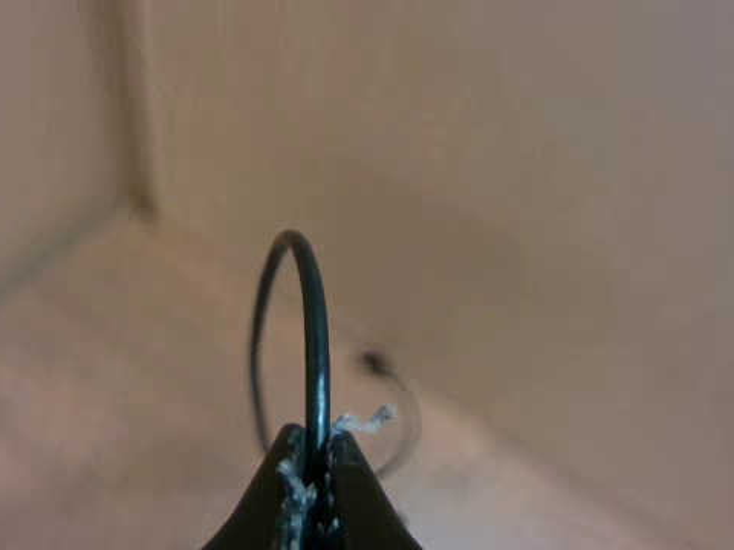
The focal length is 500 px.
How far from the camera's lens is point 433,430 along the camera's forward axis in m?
0.514

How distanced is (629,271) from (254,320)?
34.9cm

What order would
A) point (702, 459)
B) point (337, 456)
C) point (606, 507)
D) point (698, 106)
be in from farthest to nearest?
point (606, 507) > point (702, 459) > point (698, 106) > point (337, 456)

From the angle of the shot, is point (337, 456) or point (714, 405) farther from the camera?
point (714, 405)

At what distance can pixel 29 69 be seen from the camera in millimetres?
405

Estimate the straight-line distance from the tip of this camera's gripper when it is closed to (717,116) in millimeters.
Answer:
277

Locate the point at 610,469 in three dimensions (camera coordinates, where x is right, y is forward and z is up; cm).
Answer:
(23.0, 48.7, -18.5)

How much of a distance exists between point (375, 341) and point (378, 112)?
0.259 m

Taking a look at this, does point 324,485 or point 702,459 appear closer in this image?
point 324,485

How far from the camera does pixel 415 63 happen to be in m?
0.320

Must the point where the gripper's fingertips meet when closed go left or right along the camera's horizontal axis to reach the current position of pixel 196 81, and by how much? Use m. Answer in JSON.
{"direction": "left", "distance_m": 0.139}

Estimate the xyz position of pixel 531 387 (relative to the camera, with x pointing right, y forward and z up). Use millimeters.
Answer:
(148, 463, -102)

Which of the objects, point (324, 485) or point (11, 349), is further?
point (11, 349)

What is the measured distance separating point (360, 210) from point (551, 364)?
0.682 ft

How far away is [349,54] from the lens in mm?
337

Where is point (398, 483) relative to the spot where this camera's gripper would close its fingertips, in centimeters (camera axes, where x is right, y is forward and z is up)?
(3.8, 37.8, -16.4)

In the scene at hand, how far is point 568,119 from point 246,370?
36.7 centimetres

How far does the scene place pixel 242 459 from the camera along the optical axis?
450 millimetres

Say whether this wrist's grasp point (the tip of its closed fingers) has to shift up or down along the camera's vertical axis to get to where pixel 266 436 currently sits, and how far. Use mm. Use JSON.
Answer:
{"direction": "down", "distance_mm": 120}

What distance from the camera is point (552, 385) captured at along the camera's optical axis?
450 millimetres

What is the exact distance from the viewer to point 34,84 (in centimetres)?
41.6

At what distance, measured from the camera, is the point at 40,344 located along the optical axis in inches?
18.33

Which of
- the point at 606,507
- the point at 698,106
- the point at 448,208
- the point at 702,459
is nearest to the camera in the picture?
the point at 698,106

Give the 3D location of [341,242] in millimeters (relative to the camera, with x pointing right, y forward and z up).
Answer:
(-24, 459, 30)

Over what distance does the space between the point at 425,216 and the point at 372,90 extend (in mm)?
104

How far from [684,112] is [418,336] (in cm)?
29.1

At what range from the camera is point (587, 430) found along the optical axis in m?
0.465
